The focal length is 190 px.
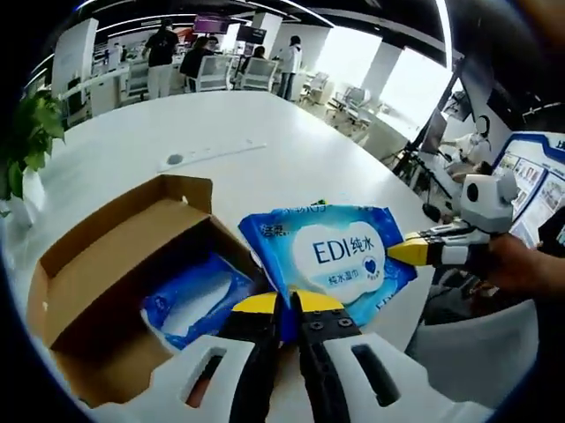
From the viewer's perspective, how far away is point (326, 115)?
3.842m

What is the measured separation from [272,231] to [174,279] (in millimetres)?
127

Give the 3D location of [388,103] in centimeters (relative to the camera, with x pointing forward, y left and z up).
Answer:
(358.0, -245.9, 264.1)

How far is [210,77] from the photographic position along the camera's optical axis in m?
1.850

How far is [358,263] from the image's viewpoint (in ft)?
0.493

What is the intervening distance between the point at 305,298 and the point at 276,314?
0.020m

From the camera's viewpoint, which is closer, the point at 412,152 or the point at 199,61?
the point at 412,152

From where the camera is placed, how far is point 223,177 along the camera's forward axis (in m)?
0.369

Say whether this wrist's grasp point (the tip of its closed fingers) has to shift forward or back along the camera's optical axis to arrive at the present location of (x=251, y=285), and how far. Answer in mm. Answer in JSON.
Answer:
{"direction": "forward", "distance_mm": 64}

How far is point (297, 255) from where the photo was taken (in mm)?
132

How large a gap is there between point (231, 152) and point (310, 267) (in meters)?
0.393

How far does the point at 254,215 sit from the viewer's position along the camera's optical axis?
0.133m

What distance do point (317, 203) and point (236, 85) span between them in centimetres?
297.5

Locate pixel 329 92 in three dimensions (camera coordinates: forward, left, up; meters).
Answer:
(4.112, -1.057, 3.072)

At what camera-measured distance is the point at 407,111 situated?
3360 mm

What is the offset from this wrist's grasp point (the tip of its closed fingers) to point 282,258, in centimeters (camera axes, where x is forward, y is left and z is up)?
(0.2, 0.2, 1.7)

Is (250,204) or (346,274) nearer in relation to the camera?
(346,274)

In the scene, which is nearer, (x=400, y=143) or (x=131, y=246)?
(x=131, y=246)

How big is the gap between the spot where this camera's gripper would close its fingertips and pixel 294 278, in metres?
0.008

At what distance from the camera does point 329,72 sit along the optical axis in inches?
161.04

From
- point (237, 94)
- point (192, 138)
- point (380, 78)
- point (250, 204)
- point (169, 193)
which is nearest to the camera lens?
point (169, 193)

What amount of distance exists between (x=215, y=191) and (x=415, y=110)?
4.857 m

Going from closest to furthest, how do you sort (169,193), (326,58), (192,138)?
(169,193) < (192,138) < (326,58)

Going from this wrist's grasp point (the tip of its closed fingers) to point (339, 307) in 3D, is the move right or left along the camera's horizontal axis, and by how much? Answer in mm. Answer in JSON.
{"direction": "right", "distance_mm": 29}

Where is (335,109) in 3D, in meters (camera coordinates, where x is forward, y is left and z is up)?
(3.999, -1.117, 2.460)

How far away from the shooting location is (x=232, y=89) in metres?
2.343

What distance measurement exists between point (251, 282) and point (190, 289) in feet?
0.222
